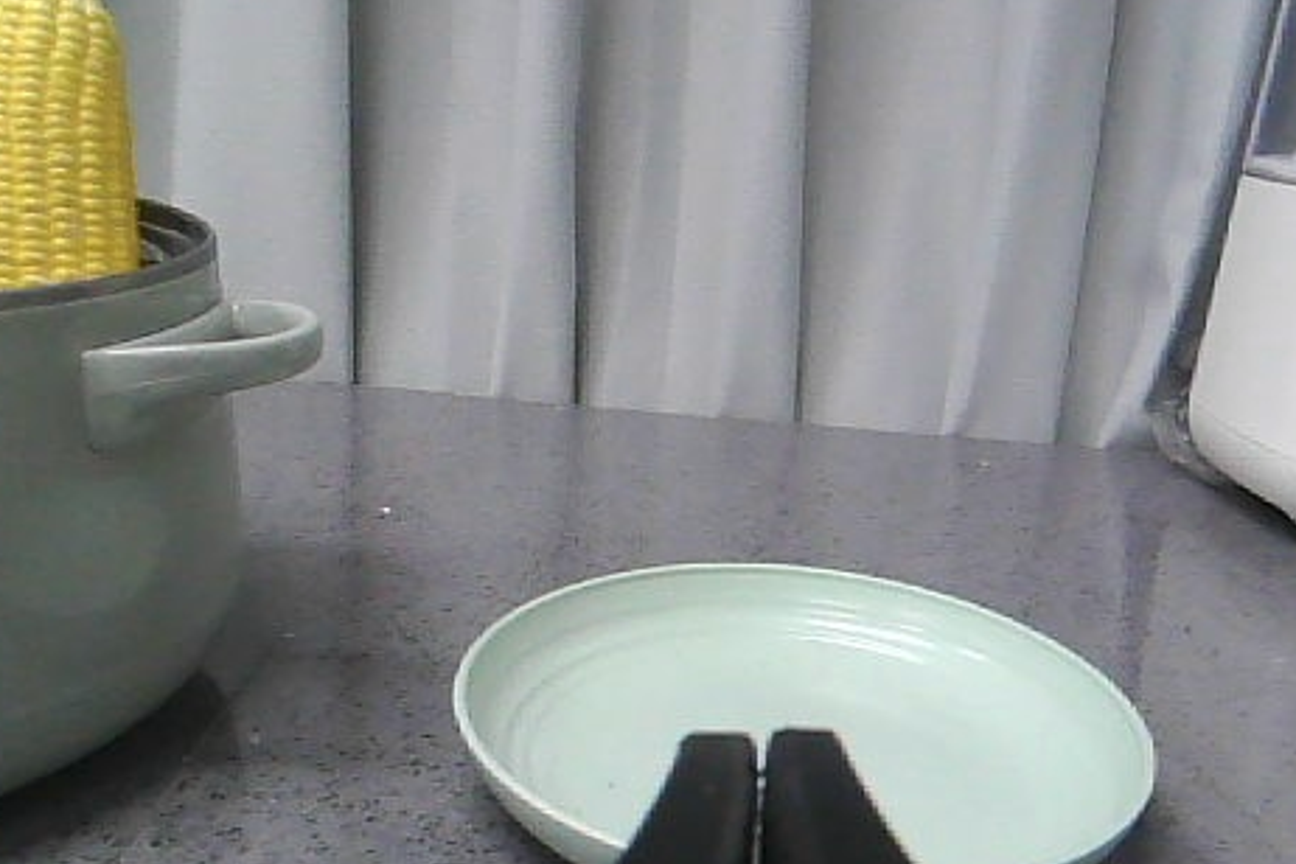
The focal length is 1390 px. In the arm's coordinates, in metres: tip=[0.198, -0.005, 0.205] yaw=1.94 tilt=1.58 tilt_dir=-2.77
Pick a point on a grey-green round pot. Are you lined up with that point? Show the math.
Grey-green round pot: at (51, 439)
Where the gripper would land if it went straight down: below the image
Error right in the image ≈ -0.159 m
Error up in the image ≈ 0.205 m
Image right, in the arm's axes = (cos(yaw), sin(yaw)) = (cos(1.94), sin(1.94)) = (-0.361, 0.933)
Image up, in the arm's axes = (-sin(yaw), cos(yaw)) = (-0.933, -0.361)
Move = error right × image right + error up × image up = -0.159 × (-0.361, 0.933) + 0.205 × (-0.933, -0.361) = (-0.134, -0.222) m
New position = tip + move = (0.198, -0.005) + (-0.134, -0.222) = (0.064, -0.227) m
Length of the move = √((-0.134)² + (-0.222)²) = 0.259 m
Lined up (within 0.02 m)? 0.259 ≥ 0.02, so no
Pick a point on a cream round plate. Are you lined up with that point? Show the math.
Cream round plate: at (1000, 756)
Where the gripper would land if it went straight down: below the image
Error right in the image ≈ 0.084 m
Error up in the image ≈ 0.258 m
Image right, in the arm's axes = (cos(yaw), sin(yaw)) = (cos(1.94), sin(1.94)) = (-0.361, 0.933)
Image up, in the arm's axes = (-sin(yaw), cos(yaw)) = (-0.933, -0.361)
Move = error right × image right + error up × image up = 0.084 × (-0.361, 0.933) + 0.258 × (-0.933, -0.361) = (-0.271, -0.015) m
New position = tip + move = (0.198, -0.005) + (-0.271, -0.015) = (-0.073, -0.020) m
Length of the move = √((-0.271)² + (-0.015)²) = 0.271 m
Lined up (within 0.02 m)? 0.271 ≥ 0.02, so no
